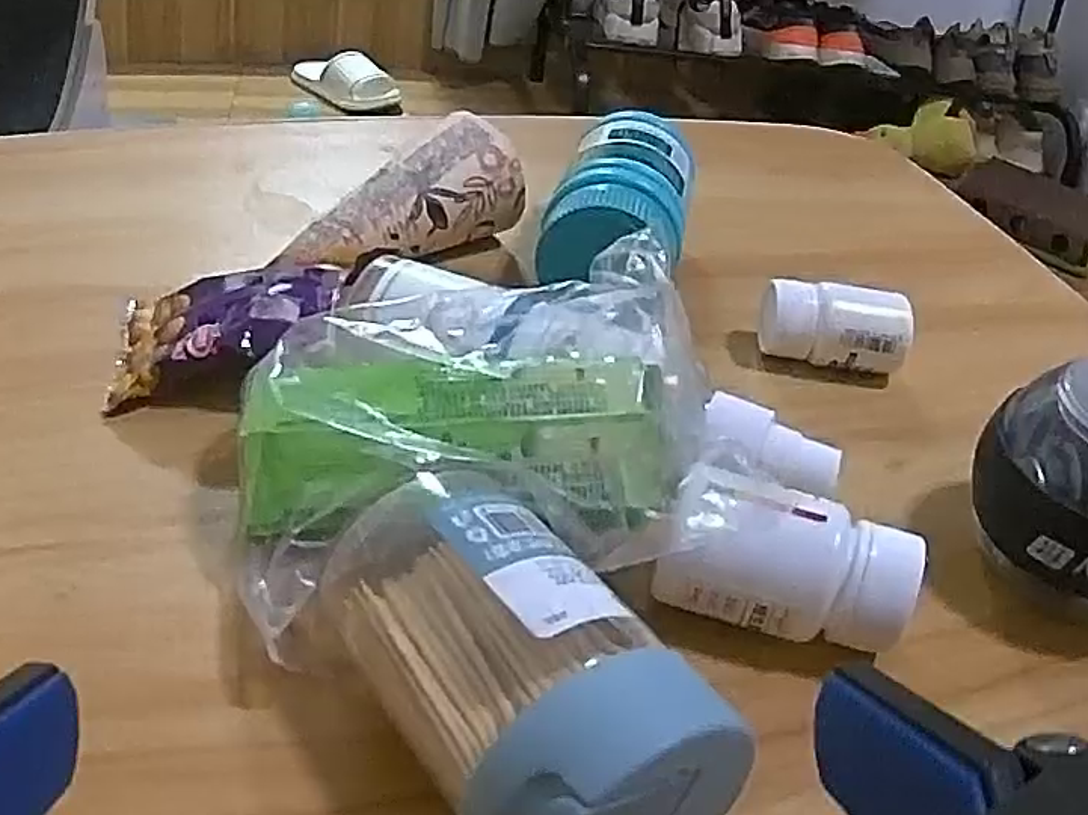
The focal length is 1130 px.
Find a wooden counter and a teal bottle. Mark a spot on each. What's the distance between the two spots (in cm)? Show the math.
Wooden counter: pixel (103, 604), depth ≈ 23.8 cm
Teal bottle: pixel (614, 195), depth ≈ 33.6 cm
Gap across the image ≈ 16.7 cm
Depth gap = 33.6 - 23.8 = 9.8 cm
Total distance = sqrt(gap across the image^2 + depth gap^2) = sqrt(16.7^2 + 9.8^2) = 19.4 cm
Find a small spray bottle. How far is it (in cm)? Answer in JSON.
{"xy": [773, 436], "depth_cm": 26.7}
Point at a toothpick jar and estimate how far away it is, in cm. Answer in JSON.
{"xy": [540, 726], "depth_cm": 16.8}
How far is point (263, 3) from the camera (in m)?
1.99
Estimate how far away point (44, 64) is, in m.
1.50
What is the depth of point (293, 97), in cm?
188.7
